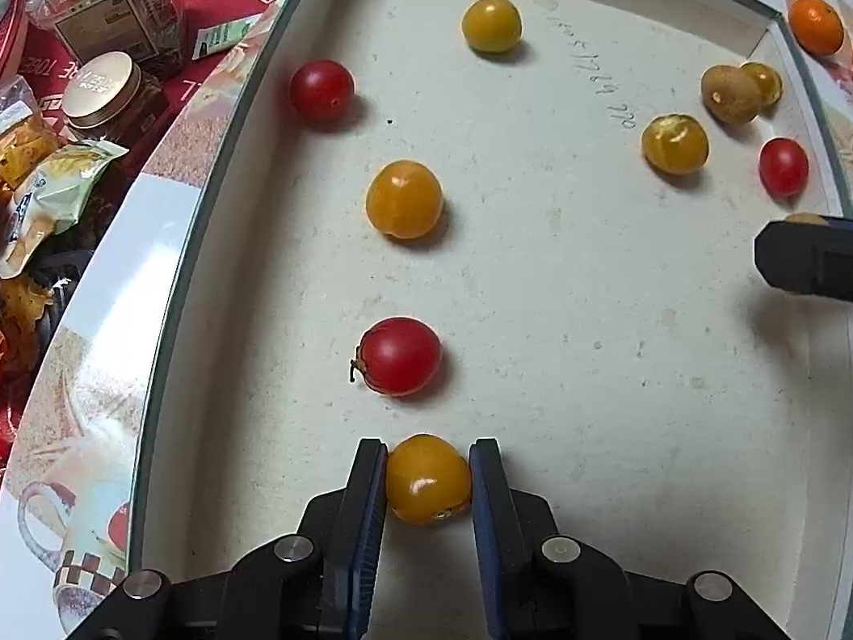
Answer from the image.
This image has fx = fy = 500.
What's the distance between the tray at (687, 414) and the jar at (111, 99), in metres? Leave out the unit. 0.422
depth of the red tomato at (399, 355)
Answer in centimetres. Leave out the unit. 12.2
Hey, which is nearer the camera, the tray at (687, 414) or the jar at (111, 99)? tray
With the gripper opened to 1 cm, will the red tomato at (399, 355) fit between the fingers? nope
